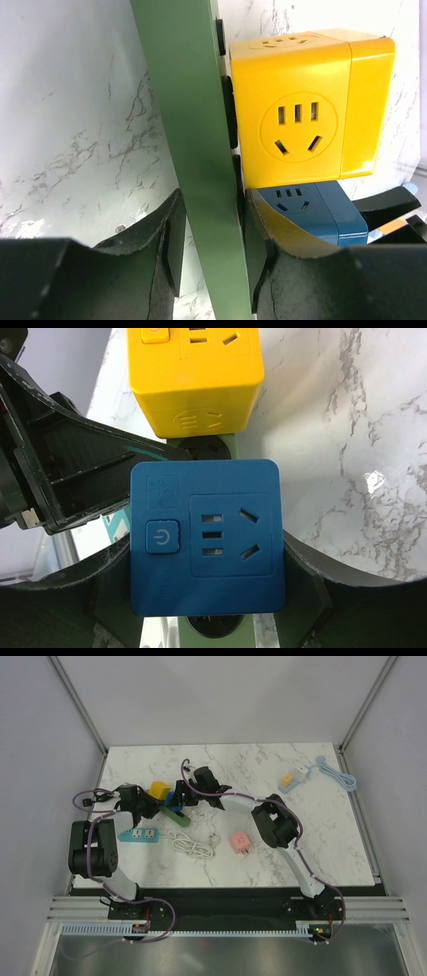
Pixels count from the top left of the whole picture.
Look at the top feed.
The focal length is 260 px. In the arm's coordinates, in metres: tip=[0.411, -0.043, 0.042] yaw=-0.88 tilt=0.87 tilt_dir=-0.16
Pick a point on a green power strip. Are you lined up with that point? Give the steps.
Green power strip: pixel (190, 133)
Spot straight below the gripper: (214, 193)
Gap right in the picture ≈ -0.022 m
Gap up in the picture ≈ 0.042 m
Picture right, in the arm's axes = (cos(yaw), sin(yaw)) = (cos(-0.88), sin(-0.88)) = (0.637, -0.771)
Picture up, in the arm's axes = (-sin(yaw), cos(yaw)) = (0.771, 0.637)
Move = gap right · picture right + gap up · picture up = -0.022 · (0.637, -0.771) + 0.042 · (0.771, 0.637) = (0.018, 0.044) m
Goal = tip + move = (0.411, -0.043) + (0.018, 0.044) = (0.429, 0.001) m
Distance to move = √(0.018² + 0.044²) = 0.048 m
Lined up (within 0.02 m)? 0.048 ≥ 0.02, so no
